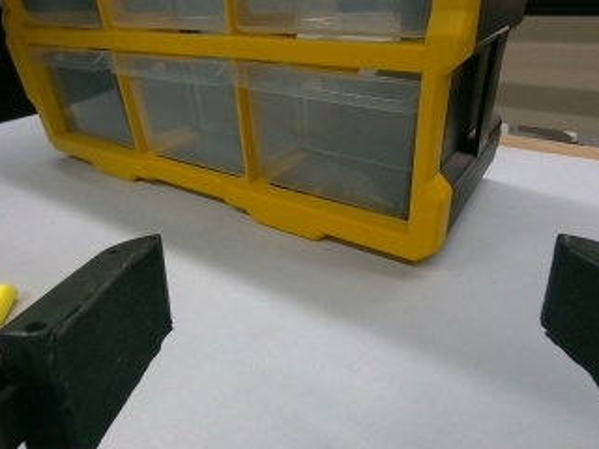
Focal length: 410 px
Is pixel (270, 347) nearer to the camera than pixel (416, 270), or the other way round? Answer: Pixel (270, 347).
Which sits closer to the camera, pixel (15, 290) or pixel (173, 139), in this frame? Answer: Pixel (15, 290).
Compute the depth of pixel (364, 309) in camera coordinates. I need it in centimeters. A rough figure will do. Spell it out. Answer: Twenty centimetres.
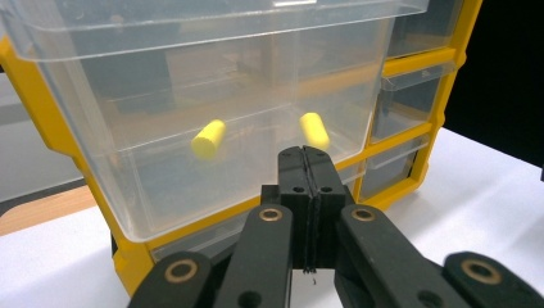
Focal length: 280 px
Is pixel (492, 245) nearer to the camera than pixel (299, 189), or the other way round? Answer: Pixel (299, 189).
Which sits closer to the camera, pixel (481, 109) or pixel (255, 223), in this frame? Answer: Pixel (255, 223).
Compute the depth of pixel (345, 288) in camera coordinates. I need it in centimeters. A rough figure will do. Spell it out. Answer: Seven centimetres.
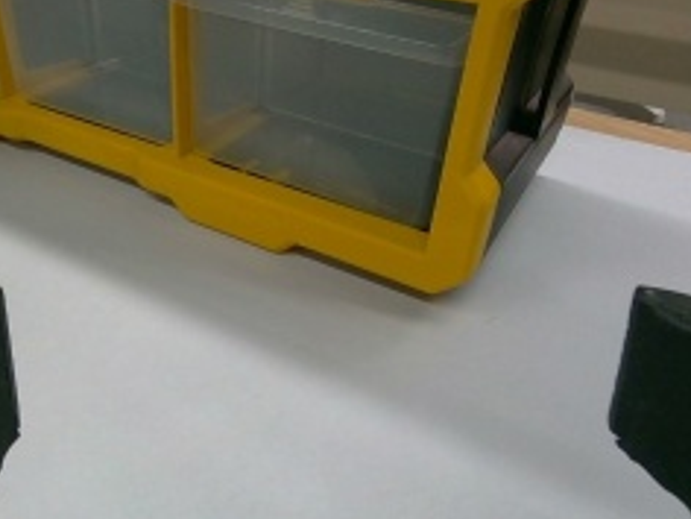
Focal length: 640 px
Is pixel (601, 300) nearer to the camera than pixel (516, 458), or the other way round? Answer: Pixel (516, 458).
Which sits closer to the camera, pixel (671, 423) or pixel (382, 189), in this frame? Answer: Pixel (671, 423).
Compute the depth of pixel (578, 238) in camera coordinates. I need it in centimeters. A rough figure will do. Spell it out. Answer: Thirty centimetres.
